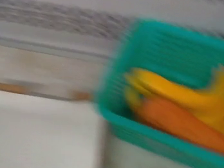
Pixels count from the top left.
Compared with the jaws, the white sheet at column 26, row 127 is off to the left.
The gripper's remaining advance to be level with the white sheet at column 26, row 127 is 251 millimetres.
